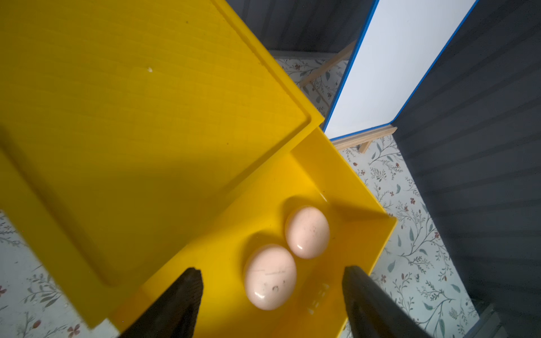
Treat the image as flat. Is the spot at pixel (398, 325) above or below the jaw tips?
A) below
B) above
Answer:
A) below
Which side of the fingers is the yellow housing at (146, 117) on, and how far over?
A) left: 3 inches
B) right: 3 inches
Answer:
A) left: 3 inches
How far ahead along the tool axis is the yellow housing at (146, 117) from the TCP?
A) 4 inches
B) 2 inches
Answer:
B) 2 inches
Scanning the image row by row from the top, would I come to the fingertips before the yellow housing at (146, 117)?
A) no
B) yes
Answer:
A) no
